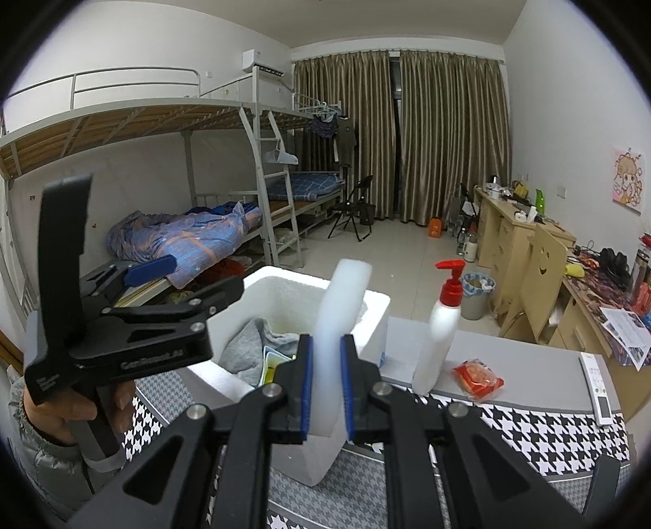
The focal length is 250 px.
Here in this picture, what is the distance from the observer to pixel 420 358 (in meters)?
0.300

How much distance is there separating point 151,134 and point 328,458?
8.485 ft

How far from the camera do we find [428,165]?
3.048 meters

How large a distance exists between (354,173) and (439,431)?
3.902m

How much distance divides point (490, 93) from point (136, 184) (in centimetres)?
434.5

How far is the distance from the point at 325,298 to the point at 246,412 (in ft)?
0.274

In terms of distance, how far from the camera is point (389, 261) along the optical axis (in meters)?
2.446

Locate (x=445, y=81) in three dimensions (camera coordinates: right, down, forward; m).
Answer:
(1.659, -2.724, 2.354)

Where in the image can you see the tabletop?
(529,423)

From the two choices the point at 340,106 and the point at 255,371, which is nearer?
the point at 255,371

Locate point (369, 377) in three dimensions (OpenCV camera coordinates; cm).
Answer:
(1.7, 3.8, 9.0)

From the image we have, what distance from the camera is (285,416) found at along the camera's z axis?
0.070 metres

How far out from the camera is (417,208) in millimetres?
3426

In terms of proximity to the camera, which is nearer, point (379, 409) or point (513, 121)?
point (379, 409)

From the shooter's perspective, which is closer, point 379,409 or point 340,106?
point 379,409

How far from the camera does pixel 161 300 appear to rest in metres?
1.480

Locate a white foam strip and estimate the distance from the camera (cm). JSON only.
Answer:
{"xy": [340, 309], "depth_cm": 13.1}

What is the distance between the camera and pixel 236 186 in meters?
2.838

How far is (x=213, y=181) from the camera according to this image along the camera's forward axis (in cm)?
249.6
